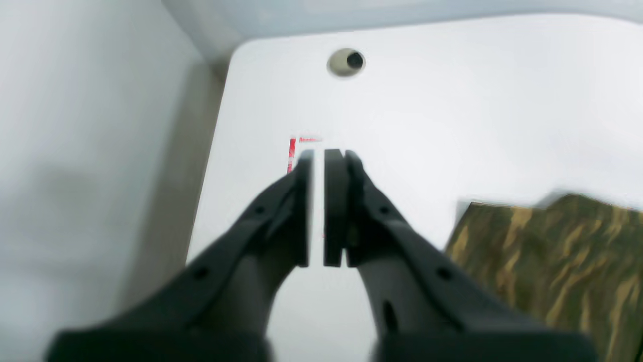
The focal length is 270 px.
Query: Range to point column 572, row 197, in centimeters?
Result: The depth is 33.6 centimeters.
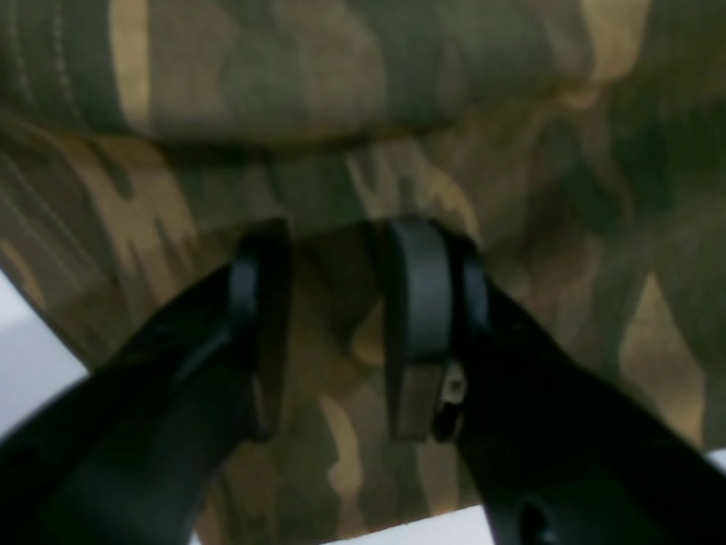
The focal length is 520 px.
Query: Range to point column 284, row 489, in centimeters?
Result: The depth is 13.4 centimeters.
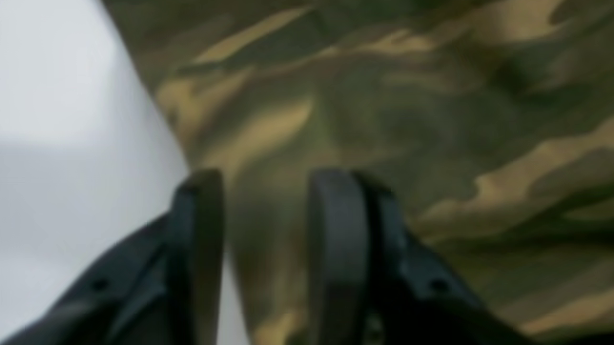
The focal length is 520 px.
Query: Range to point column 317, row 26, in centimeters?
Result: The depth is 19.1 centimeters.
